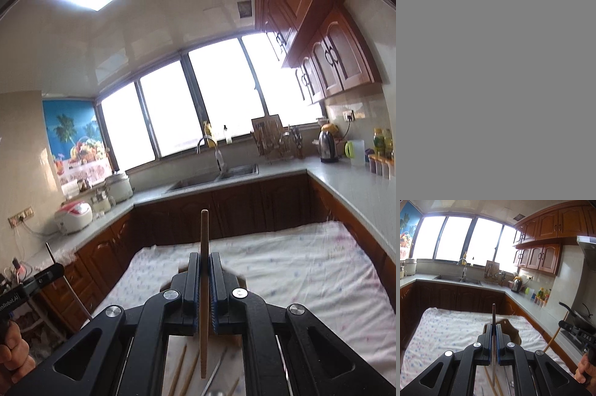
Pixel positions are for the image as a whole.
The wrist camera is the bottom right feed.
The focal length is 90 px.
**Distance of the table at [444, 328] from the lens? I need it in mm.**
It's roughly 427mm from the lens.

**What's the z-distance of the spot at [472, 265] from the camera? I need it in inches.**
Maybe 68.3in.

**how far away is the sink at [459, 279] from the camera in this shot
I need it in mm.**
I'd say 1536mm.

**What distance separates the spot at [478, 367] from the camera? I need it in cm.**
Approximately 28.3cm.

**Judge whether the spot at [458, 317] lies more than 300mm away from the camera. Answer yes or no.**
yes

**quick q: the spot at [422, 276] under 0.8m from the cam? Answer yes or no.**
no

